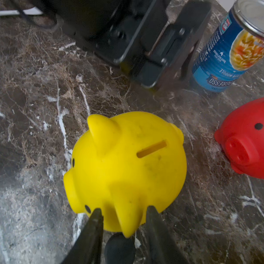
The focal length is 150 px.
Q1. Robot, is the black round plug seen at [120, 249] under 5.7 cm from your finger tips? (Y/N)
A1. N

